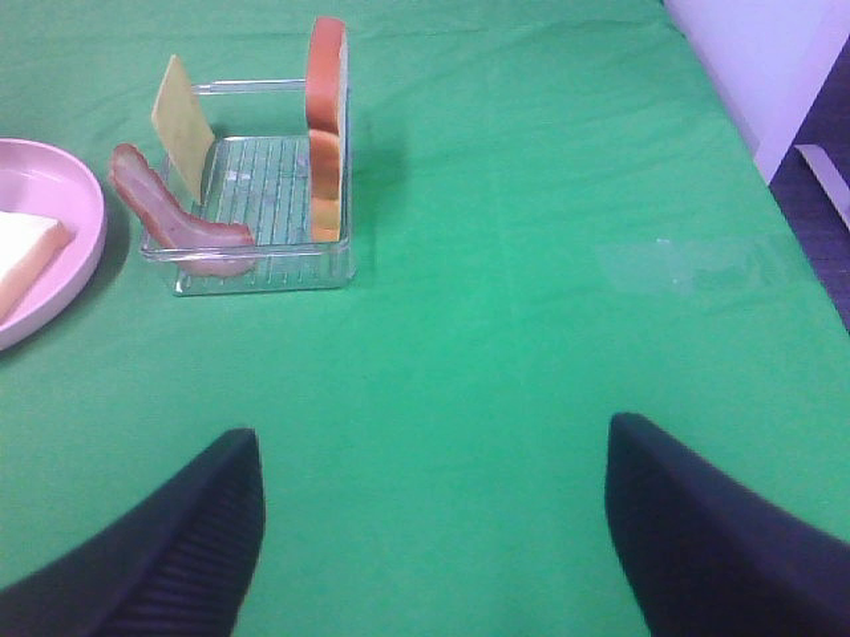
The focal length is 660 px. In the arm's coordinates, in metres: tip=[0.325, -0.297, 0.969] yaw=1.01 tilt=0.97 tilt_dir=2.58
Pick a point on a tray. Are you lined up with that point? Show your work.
Tray: pixel (251, 198)
Where the gripper would land if lowered straight down: below the image
Error right in the image ≈ -0.123 m
Error up in the image ≈ 0.315 m
Image right, in the arm's axes = (cos(yaw), sin(yaw)) = (cos(1.01), sin(1.01)) = (0.532, 0.847)
Image up, in the arm's axes = (-sin(yaw), cos(yaw)) = (-0.847, 0.532)
Move = error right × image right + error up × image up = -0.123 × (0.532, 0.847) + 0.315 × (-0.847, 0.532) = (-0.332, 0.063) m
Target = tip + move = (0.325, -0.297) + (-0.332, 0.063) = (-0.007, -0.234) m
Distance to move = √((-0.332)² + 0.063²) = 0.338 m
Lined up (within 0.02 m)? 0.338 ≥ 0.02, so no
